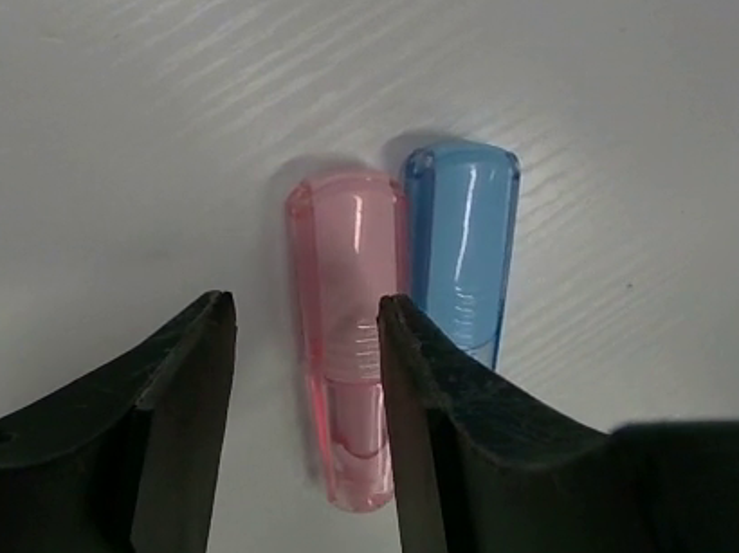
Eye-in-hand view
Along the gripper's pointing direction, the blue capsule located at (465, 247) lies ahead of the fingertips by 0.019 m.
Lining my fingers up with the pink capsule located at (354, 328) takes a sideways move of 0.011 m to the right.
